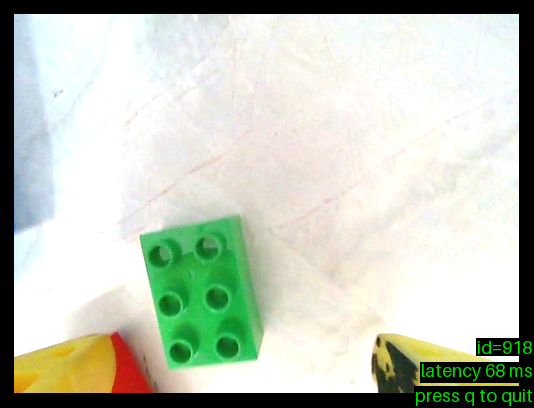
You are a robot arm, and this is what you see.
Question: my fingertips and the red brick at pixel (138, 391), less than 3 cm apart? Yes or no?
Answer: no

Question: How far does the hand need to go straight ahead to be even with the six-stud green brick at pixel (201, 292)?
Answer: roughly 2.1 cm

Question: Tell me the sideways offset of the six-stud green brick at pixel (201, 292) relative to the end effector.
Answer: 1.3 cm to the left

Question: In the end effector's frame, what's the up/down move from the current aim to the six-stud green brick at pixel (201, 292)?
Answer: 0.4 cm up

